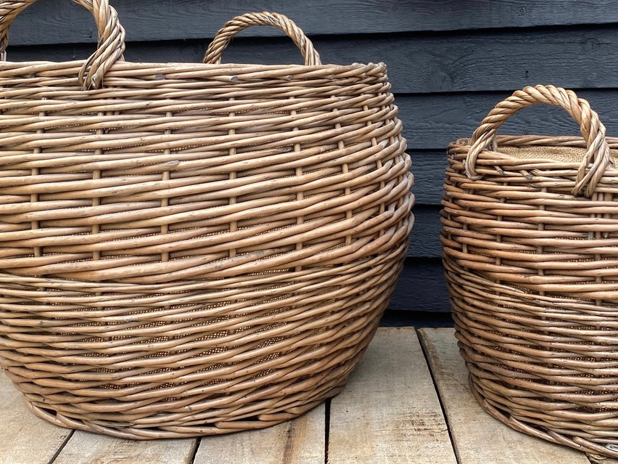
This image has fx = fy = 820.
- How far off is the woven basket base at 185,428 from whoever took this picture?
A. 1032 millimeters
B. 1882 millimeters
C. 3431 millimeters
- A
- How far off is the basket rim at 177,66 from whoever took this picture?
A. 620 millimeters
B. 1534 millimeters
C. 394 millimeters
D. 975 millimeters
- D
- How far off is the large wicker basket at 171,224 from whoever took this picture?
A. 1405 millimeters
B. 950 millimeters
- B
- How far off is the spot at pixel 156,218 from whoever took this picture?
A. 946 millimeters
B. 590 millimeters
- A
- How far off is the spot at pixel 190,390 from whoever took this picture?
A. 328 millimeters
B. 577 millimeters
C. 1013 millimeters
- C
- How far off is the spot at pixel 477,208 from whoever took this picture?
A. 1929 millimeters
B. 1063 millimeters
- B
